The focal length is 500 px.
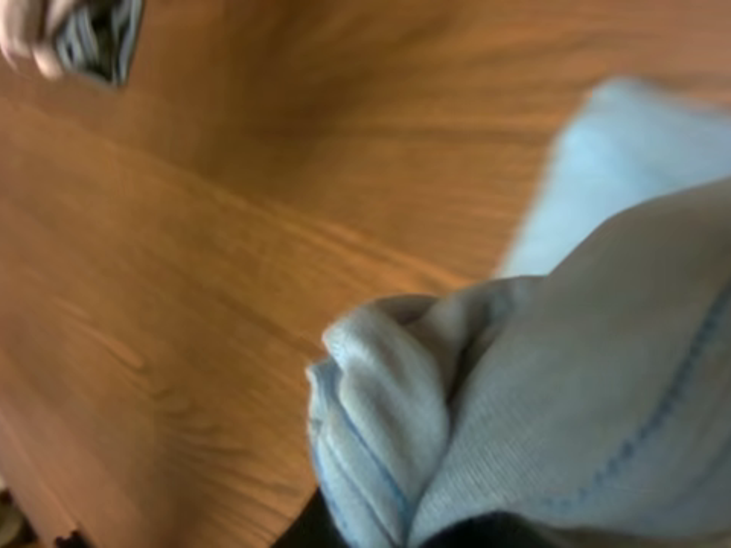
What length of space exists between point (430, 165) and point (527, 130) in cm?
5.2

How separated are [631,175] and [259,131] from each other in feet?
0.753

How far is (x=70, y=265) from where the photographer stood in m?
0.495

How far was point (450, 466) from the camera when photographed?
0.247ft

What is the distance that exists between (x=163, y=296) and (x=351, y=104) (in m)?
0.222

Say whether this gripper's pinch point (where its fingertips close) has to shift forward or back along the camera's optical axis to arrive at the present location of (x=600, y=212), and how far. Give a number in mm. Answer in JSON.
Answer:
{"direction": "forward", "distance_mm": 107}

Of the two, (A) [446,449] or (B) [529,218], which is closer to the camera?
(A) [446,449]

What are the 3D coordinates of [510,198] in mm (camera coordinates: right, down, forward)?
(68, -35, 226)

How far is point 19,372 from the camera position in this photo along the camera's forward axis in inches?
22.56

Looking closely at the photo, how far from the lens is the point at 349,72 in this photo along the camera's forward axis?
0.931 ft

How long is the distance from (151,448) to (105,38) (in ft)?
1.103

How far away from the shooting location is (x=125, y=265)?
43.4 cm

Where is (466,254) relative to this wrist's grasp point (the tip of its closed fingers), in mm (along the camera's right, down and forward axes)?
(45, -44, 145)

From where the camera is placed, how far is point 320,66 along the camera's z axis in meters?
0.298

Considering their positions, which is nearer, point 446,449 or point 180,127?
point 446,449

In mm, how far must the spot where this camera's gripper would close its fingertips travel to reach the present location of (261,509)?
275

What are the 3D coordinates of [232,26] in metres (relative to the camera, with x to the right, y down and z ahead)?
(-0.092, -0.172, 0.347)

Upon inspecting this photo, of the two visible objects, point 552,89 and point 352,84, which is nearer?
point 552,89

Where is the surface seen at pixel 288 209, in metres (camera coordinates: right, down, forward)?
(-0.048, -0.041, 0.314)

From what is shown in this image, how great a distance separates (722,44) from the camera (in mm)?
176

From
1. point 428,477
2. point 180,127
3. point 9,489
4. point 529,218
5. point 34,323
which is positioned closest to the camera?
point 428,477

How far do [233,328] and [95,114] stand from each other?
26.8 centimetres

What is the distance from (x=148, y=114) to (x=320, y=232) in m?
0.216

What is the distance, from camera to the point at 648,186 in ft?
0.628

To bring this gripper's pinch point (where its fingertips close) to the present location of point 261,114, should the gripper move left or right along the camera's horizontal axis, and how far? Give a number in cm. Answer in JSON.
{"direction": "left", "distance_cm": 7.3}

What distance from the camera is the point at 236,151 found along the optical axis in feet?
1.128

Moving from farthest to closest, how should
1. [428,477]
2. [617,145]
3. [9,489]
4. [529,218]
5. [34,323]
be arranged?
[9,489], [34,323], [529,218], [617,145], [428,477]
